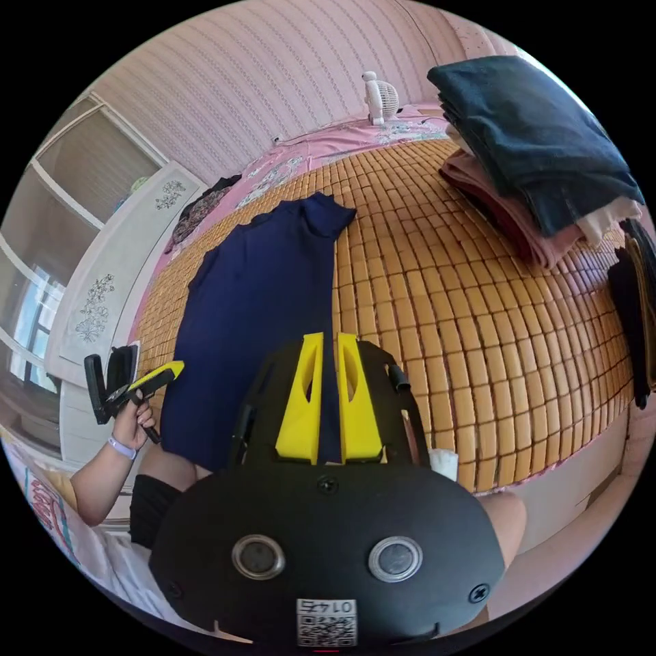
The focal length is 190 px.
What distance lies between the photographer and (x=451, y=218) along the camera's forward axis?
0.244m

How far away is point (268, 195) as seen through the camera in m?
0.561

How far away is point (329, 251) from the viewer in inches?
12.04

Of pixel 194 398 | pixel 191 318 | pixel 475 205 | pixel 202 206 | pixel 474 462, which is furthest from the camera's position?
pixel 202 206

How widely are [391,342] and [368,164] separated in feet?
1.673

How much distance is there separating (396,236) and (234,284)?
34.0 centimetres

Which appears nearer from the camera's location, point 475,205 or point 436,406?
point 436,406

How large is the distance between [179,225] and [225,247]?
3.183 feet

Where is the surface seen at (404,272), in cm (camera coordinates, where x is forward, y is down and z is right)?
(24.2, -8.5, 10.3)

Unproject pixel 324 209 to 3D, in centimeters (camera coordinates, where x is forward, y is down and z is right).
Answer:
(35.9, -26.7, -0.8)

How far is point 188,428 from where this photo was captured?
29.6cm

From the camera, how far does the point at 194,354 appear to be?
1.173 feet

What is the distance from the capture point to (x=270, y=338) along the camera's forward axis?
28.8cm

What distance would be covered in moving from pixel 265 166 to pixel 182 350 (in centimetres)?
111.6

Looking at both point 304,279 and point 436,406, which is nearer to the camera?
point 436,406

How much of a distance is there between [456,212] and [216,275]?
1.785 feet

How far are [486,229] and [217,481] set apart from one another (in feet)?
1.275

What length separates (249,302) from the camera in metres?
0.343

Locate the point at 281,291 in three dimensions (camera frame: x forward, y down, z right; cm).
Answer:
(31.7, -7.4, -8.0)

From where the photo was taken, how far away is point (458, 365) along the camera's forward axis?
7.03 inches

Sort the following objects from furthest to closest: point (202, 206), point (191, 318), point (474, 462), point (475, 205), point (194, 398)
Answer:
point (202, 206)
point (191, 318)
point (194, 398)
point (475, 205)
point (474, 462)

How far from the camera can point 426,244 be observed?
0.244 metres

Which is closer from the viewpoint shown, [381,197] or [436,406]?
[436,406]
